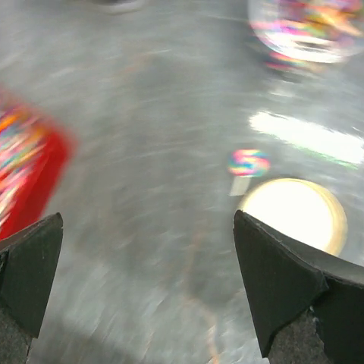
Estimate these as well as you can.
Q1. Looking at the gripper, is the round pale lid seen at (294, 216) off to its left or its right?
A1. right

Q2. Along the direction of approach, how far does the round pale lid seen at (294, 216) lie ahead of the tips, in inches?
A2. 2.5

